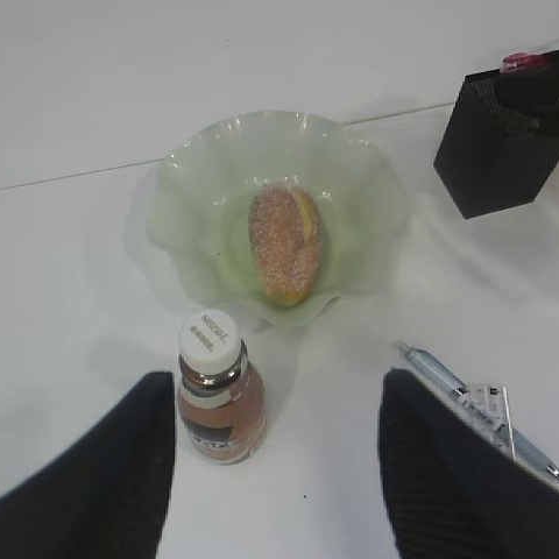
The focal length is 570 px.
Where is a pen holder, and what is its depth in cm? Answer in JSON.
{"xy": [493, 162], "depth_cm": 47.3}
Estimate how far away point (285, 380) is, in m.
0.45
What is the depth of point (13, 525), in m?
0.07
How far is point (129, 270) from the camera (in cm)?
50.9
